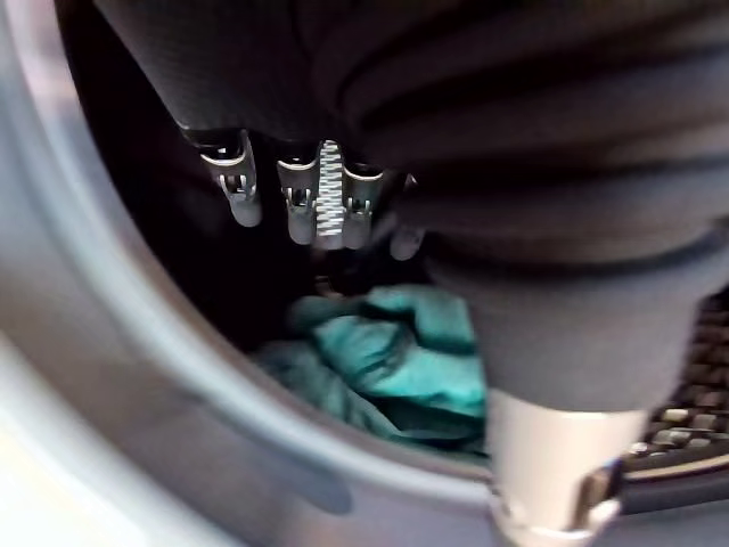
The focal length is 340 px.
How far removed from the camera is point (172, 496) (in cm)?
12.5

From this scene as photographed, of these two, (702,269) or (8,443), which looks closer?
(702,269)

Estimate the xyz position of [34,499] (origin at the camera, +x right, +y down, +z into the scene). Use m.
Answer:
(-0.105, 0.066, 0.104)

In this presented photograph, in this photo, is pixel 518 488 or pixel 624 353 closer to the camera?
pixel 624 353

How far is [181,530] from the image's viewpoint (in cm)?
11.9

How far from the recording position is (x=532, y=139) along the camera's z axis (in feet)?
0.198

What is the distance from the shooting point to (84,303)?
13.1 centimetres

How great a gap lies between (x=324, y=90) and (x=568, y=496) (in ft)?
0.429

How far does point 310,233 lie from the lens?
193 mm

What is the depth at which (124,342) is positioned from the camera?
0.453ft

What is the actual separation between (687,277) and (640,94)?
0.128 ft

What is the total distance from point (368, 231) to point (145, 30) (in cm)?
11.1

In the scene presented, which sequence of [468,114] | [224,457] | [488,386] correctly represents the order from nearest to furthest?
[468,114] < [488,386] < [224,457]

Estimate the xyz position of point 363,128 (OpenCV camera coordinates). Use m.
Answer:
(-0.002, -0.036, 0.080)

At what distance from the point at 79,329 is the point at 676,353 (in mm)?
183

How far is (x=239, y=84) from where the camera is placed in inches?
3.63

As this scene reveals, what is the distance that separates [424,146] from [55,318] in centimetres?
13.8

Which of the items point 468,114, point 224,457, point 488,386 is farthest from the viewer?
point 224,457

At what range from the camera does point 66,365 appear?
119mm

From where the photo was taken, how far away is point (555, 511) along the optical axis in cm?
10.5

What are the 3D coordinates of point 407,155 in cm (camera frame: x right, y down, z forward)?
(0.7, -2.8, 7.5)

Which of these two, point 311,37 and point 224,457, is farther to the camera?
point 224,457

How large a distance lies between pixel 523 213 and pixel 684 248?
0.032m
